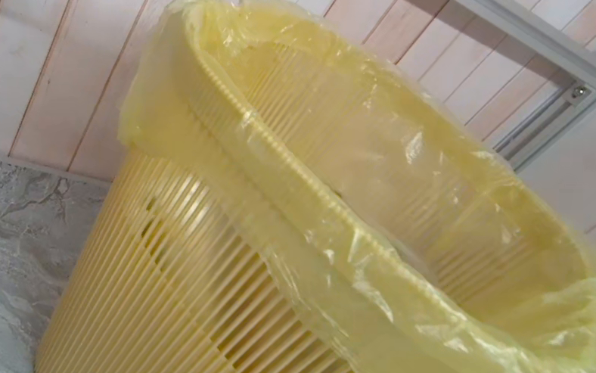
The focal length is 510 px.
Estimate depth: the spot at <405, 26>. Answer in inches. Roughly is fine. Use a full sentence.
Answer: The camera is separated from the spot at <405, 26> by 26 inches.
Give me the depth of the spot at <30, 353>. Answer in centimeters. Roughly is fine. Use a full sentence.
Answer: The spot at <30, 353> appears at a camera distance of 39 centimeters.
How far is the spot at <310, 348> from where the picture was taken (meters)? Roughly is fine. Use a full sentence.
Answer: The camera is separated from the spot at <310, 348> by 0.24 meters.
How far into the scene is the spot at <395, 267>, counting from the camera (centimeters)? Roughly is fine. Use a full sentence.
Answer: Measured from the camera, the spot at <395, 267> is 21 centimeters away.
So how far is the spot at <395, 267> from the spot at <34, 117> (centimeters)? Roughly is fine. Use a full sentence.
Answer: The spot at <34, 117> lies at a distance from the spot at <395, 267> of about 46 centimeters.
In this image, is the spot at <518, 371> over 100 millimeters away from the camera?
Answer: Yes.
